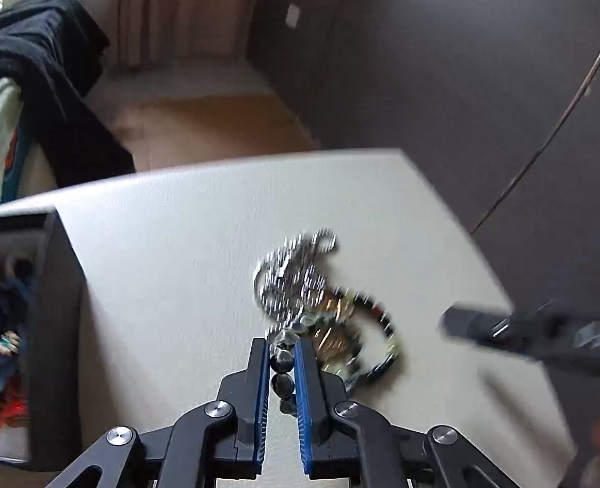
1. Who is nearer to the camera, the white textured tabletop at (183, 226) or point (92, 36)?
The white textured tabletop at (183, 226)
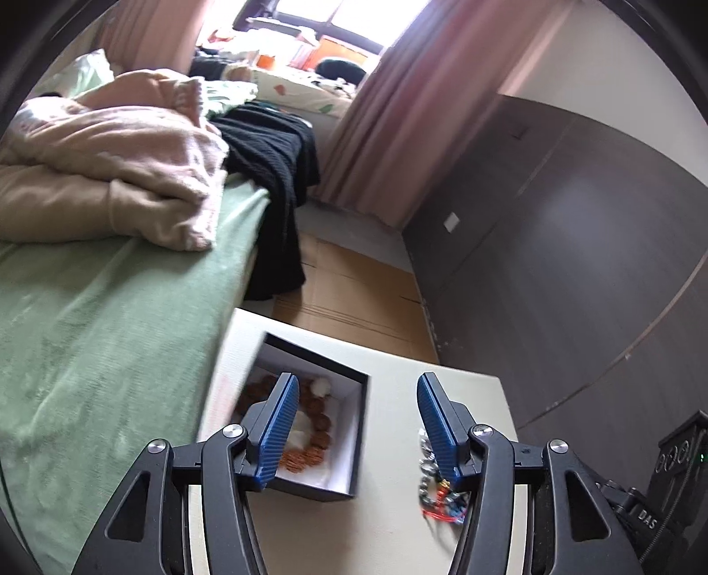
2. Who is nearer to the camera, point (516, 278) or point (124, 286)?
Point (124, 286)
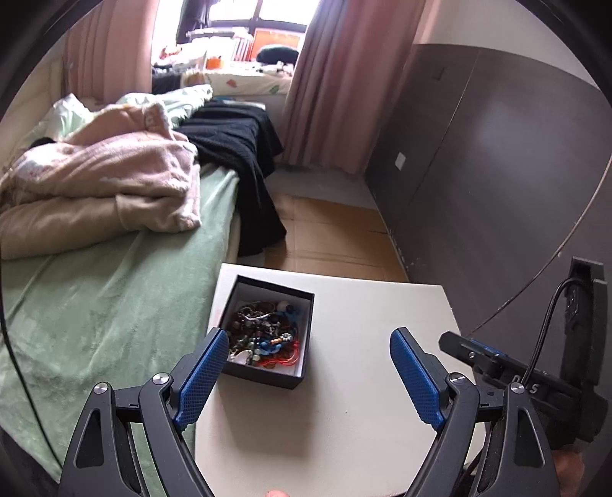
3. Who is nearer to the camera, the white table at (363, 382) or point (343, 148)?
The white table at (363, 382)
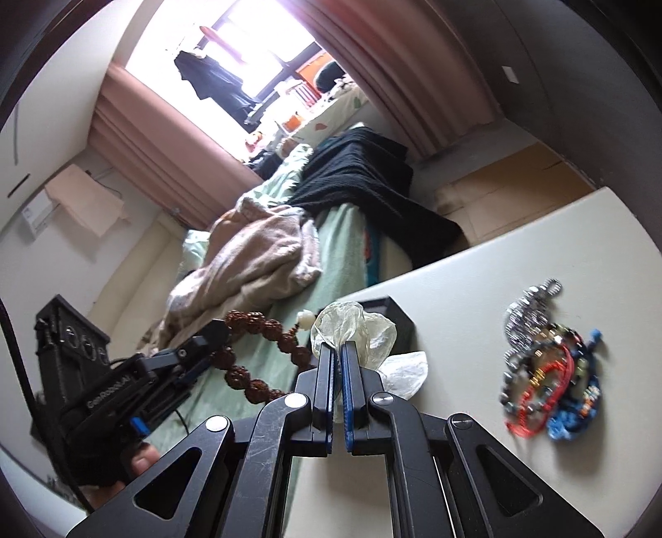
4. Who is nearer to the camera, point (166, 234) or the dark box at (389, 308)?
The dark box at (389, 308)
